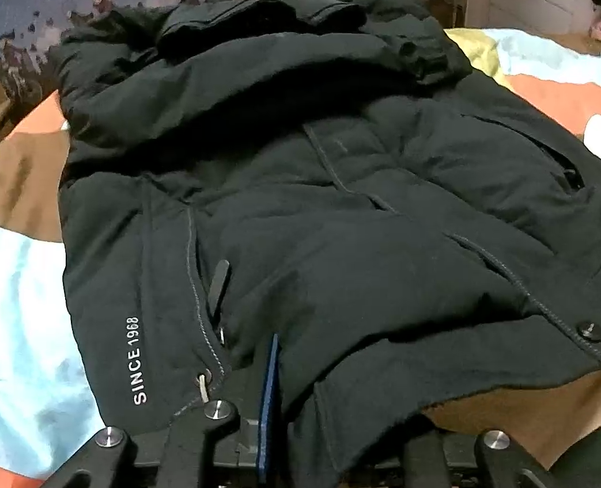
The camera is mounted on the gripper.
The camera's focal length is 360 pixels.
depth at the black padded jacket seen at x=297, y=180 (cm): 28.1
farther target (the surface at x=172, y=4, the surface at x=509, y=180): surface at x=172, y=4
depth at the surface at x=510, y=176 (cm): 24.2
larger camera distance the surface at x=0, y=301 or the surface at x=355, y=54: surface at x=355, y=54
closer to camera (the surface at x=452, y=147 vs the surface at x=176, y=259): surface at x=176, y=259
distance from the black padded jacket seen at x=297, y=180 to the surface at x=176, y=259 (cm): 11.4
